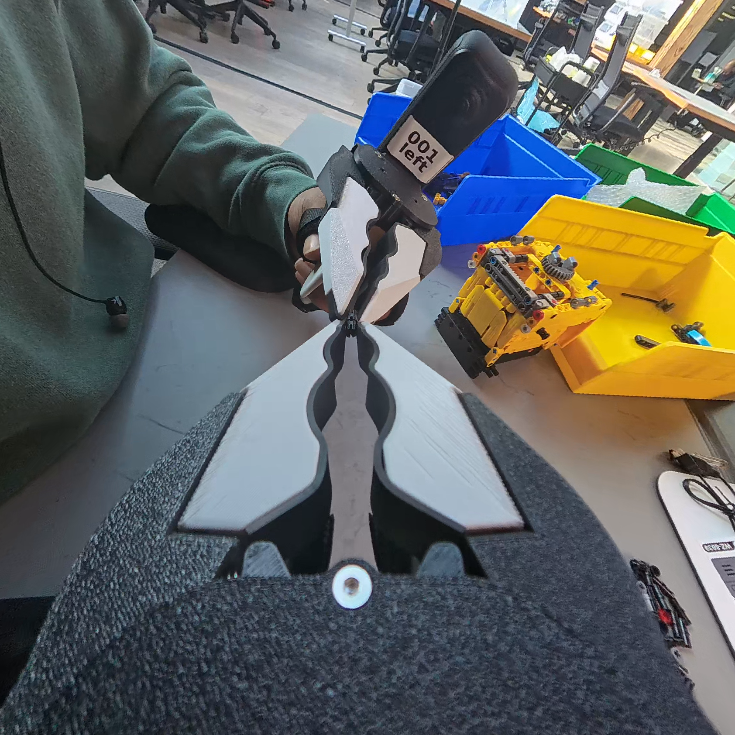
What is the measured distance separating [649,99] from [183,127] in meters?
3.96

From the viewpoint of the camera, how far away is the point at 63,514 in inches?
7.38

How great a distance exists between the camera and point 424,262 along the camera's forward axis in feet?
0.69

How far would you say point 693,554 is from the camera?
0.960 feet

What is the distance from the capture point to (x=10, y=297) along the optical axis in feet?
0.55

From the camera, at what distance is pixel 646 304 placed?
1.714 ft

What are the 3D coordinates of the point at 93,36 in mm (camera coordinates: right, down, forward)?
(-198, -238, 239)

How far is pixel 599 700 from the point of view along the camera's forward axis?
0.143 feet

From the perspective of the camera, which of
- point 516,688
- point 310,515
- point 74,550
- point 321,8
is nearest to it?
point 516,688

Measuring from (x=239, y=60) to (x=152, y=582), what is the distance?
143.78 inches

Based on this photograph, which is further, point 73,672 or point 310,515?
point 310,515

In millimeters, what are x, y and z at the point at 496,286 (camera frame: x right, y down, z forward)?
(110, -71, 307)

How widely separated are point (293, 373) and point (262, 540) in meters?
0.05

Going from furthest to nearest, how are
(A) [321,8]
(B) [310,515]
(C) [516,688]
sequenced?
(A) [321,8], (B) [310,515], (C) [516,688]

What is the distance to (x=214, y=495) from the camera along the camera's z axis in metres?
0.07

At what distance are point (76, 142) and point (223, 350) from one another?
0.17m

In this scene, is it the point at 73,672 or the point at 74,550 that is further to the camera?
the point at 74,550

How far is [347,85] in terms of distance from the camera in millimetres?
2970

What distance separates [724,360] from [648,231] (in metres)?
0.22

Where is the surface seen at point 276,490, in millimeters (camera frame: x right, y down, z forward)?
(-18, 24, 70)

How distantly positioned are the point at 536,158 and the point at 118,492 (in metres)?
0.69

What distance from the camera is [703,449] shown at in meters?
0.38
